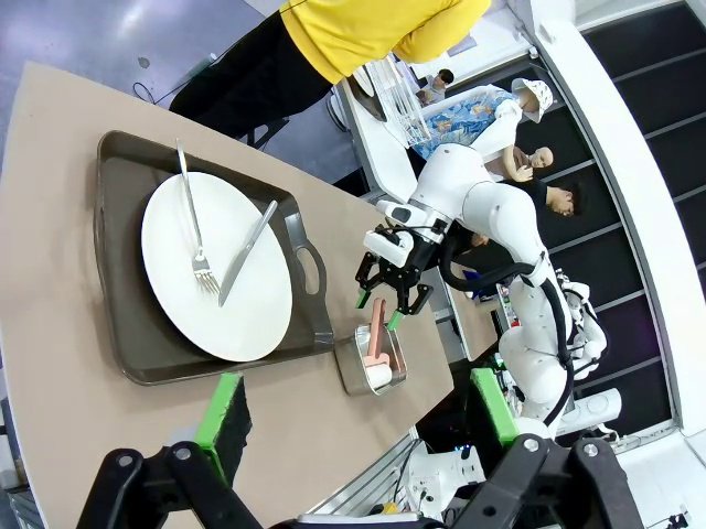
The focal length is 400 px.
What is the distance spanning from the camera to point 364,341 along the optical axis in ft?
2.342

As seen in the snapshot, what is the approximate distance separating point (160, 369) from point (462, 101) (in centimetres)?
222.3

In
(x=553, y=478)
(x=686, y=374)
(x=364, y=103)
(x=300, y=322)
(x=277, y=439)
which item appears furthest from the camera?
(x=686, y=374)

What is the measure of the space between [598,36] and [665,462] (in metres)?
4.752

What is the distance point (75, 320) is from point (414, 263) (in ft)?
1.647

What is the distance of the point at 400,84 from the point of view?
2027mm

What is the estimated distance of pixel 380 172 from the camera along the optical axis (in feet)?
4.664

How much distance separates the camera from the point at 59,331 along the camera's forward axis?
290 millimetres

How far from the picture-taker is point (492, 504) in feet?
0.245

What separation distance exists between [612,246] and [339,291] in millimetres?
4269

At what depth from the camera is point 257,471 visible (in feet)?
1.431

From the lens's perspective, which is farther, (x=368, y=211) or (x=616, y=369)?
(x=616, y=369)

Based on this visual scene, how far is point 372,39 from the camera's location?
971mm

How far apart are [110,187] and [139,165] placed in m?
0.059

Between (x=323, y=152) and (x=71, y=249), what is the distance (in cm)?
296.4

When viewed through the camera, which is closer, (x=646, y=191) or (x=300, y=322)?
(x=300, y=322)

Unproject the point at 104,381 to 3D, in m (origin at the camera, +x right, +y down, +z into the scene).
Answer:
(-0.231, 0.104, 0.315)

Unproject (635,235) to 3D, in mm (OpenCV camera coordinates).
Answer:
(3022, -376, 3511)

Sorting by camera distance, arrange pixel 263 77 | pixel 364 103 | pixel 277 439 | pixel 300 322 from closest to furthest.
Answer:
pixel 277 439 < pixel 300 322 < pixel 263 77 < pixel 364 103

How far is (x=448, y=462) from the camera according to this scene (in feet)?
3.323

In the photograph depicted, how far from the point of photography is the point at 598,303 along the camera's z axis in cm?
394.6

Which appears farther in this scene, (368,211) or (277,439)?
(368,211)

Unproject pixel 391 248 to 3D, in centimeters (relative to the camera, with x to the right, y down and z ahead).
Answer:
(5.9, -3.4, 60.9)
